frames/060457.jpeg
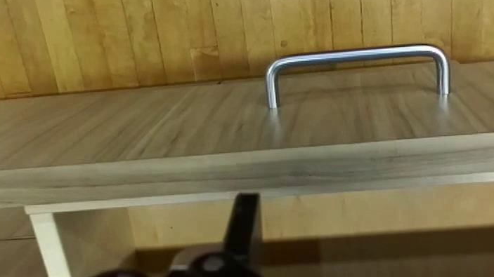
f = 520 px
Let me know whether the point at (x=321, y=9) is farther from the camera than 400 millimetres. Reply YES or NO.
YES.
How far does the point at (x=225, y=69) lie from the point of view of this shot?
Roughly 1055 millimetres from the viewpoint.
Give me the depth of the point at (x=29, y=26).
It's about 1088 millimetres away.
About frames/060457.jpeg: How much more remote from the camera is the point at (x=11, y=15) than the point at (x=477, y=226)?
Something like 760 millimetres.
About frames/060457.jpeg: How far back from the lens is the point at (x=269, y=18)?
1019 millimetres.
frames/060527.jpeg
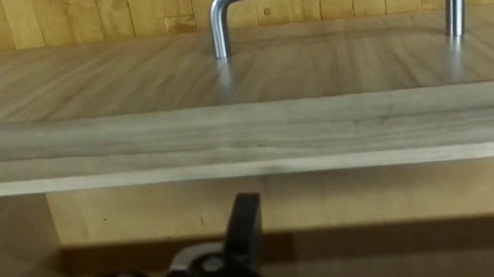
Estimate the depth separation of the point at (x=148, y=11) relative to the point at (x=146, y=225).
That's about 665 millimetres.
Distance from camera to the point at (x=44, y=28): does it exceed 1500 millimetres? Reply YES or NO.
NO.
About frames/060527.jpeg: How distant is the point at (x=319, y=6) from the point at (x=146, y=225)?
718 millimetres
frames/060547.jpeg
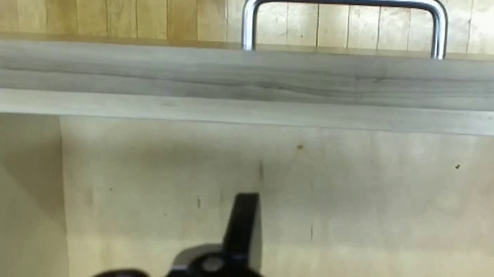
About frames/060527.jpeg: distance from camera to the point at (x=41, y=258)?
Close to 289 millimetres.
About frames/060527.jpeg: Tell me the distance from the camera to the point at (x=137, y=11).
About 967 millimetres from the camera.
